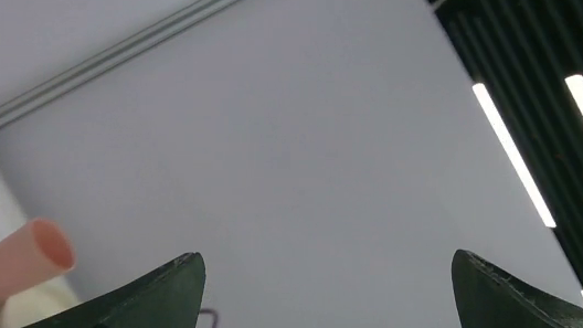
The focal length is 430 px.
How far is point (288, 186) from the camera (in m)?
0.90
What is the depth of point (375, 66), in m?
0.90
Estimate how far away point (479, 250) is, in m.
0.93
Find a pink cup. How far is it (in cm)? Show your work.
Location: (35, 254)
Endpoints: (2, 241), (25, 290)
Size in pixels = √((25 - 2)² + (290 - 241)²) = 54 px
True size ≈ 7.6 cm
Depth = focal length · true size / size in pixels = 430 · 7.6 / 54 = 60.5 cm
